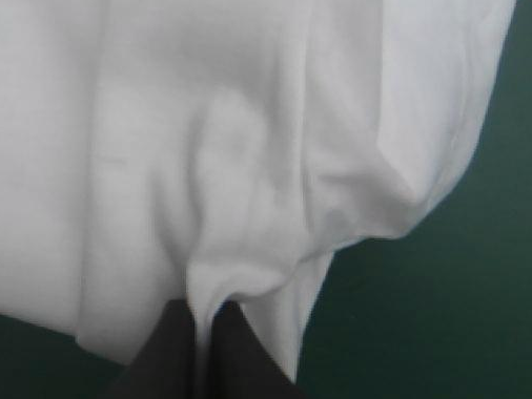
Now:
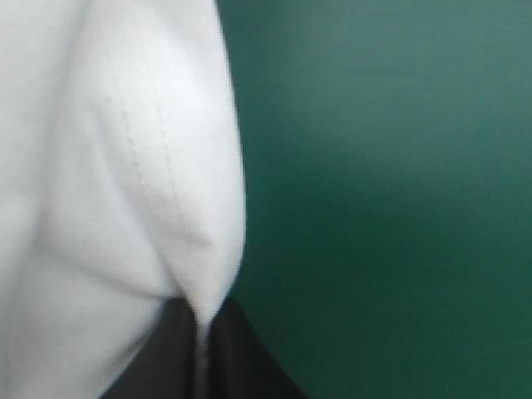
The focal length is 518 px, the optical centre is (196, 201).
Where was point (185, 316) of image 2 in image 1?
on the gripper
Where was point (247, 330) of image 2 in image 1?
on the gripper
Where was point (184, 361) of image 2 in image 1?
on the gripper
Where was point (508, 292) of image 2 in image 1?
out of view
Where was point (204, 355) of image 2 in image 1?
on the gripper
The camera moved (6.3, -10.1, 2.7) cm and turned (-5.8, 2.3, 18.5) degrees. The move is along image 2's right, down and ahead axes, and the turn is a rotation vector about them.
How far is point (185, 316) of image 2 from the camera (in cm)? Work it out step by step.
In image 1: it moves with the camera, so can't triangulate
Depth by eye ≈ 10.8 cm
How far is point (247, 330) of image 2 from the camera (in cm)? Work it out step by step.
In image 1: it moves with the camera, so can't triangulate
Depth by eye ≈ 10.2 cm
